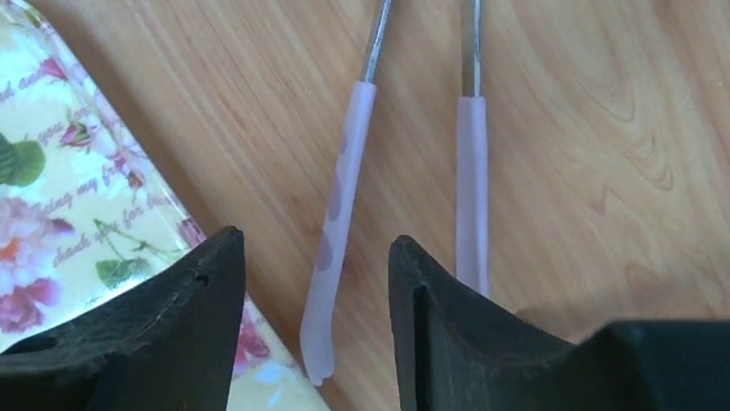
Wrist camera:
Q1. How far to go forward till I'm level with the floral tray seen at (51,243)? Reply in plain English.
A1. About 1.6cm, forward only.

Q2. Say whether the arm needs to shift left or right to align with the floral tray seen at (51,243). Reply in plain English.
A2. Left, no doubt.

